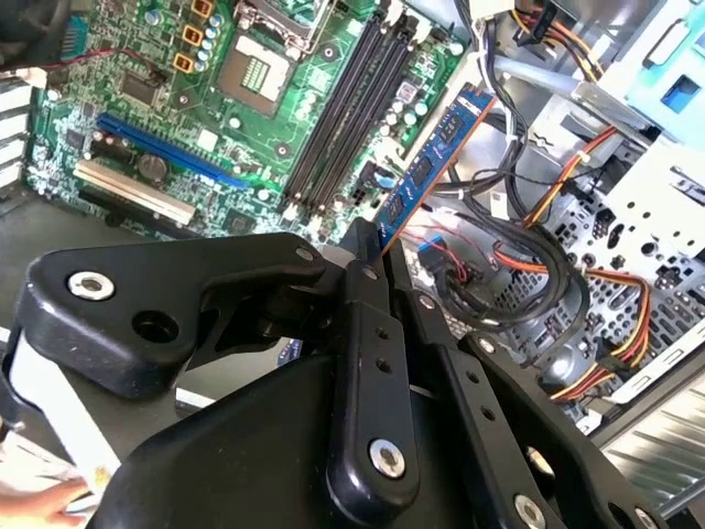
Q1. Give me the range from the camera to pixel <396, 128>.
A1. 316 millimeters

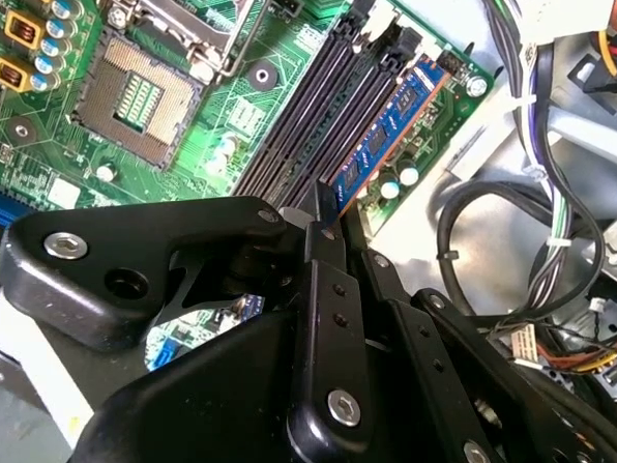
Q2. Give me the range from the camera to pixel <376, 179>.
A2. 179 millimeters

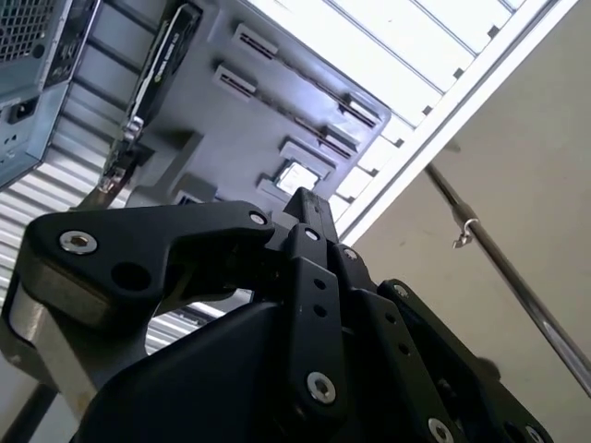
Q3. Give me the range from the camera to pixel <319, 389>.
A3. 63 millimeters

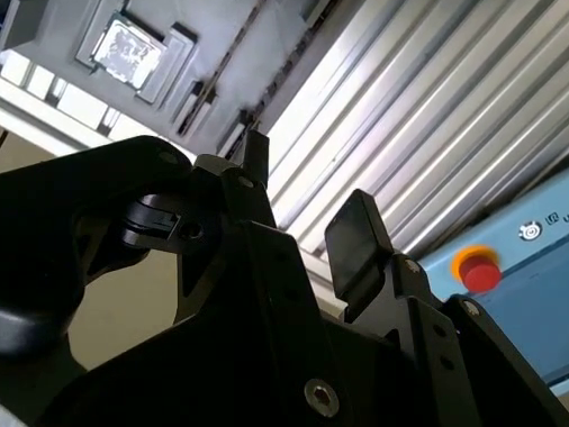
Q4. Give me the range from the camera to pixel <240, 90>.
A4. 303 millimeters

